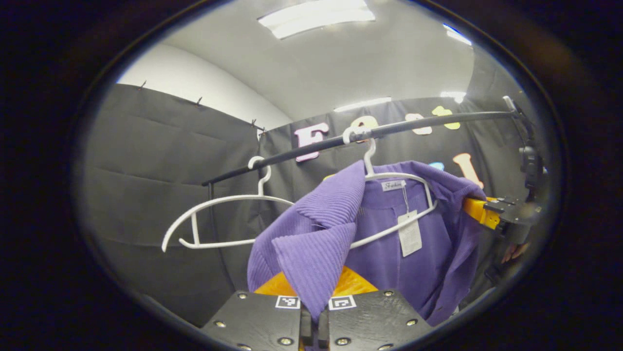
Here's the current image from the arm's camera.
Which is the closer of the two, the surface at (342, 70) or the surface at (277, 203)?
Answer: That would be the surface at (277, 203).
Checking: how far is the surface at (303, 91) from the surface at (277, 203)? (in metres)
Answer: Straight line: 2.41 m.
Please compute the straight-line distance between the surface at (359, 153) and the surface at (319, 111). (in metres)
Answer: ~2.48 m
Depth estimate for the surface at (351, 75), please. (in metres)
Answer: That's 1.97 m.
